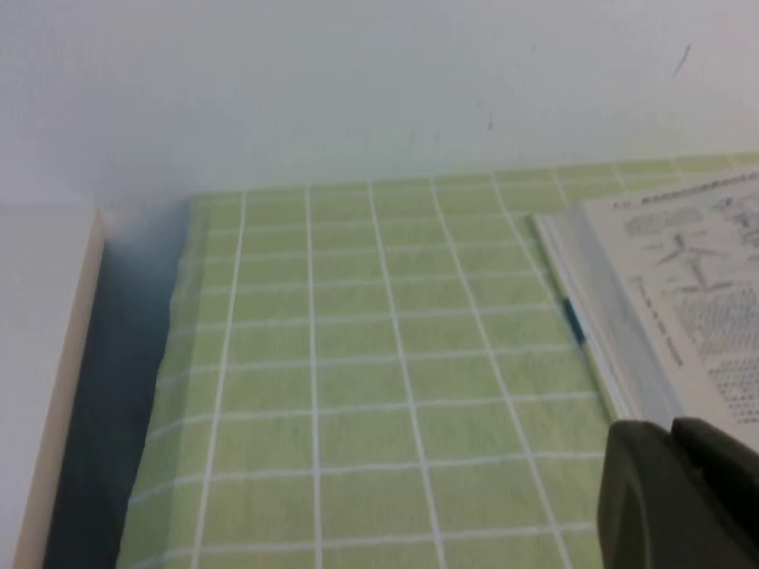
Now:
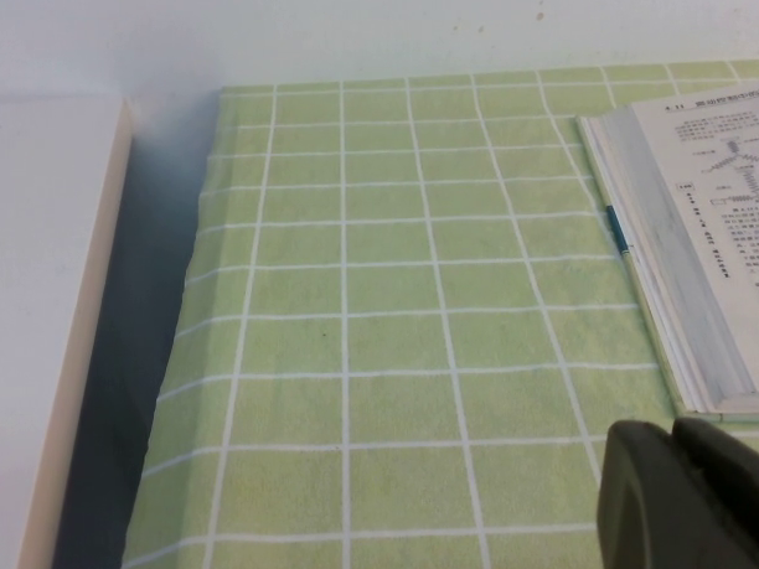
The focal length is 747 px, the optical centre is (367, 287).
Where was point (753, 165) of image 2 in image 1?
[699, 257]
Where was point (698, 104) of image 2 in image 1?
[644, 201]
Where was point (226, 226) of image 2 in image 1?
[197, 327]
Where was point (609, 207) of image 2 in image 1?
[566, 300]
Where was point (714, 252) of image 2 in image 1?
[668, 341]
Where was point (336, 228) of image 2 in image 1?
[305, 327]
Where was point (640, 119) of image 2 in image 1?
[590, 216]
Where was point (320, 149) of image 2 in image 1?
[289, 250]
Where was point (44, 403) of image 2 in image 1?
[12, 512]
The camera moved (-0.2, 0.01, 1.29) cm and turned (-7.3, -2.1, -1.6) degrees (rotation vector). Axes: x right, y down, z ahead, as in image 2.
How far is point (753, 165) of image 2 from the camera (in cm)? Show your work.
In image 1: (699, 257)
Lens distortion: small
Without the rotation = (699, 257) rotated by (7.3, 2.1, 1.6) degrees = (739, 169)
Parallax in x = 739 - 753 = -14 px
Pixels from centre = 739 - 367 = 372 px
Depth = (focal length * move right - pixels from centre * move ahead) / parallax = (747 * (-0.2) - 372 * 1.29) / (-14) = (-149.4 - 479.88) / (-14) = -629.28 / (-14) = 44.9 cm
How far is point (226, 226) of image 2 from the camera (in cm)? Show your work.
In image 1: (197, 327)
Lens distortion: small
Without the rotation = (197, 327) rotated by (7.3, 2.1, 1.6) degrees = (226, 227)
Parallax in y = 227 - 226 = 1 px, too small to triangulate
Depth: about 44.8 cm
